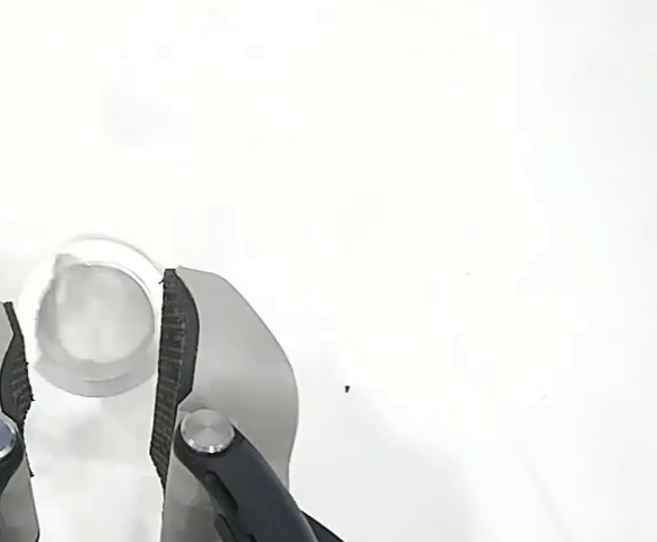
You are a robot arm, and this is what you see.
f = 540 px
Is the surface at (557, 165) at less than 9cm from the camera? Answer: Nope.
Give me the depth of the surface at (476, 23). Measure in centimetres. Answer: 18.8cm.
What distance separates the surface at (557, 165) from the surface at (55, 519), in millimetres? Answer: 206mm.
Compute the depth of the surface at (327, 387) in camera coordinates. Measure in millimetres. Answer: 189mm.
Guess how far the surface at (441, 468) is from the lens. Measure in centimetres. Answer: 20.2cm.
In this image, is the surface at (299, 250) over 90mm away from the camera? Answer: Yep.
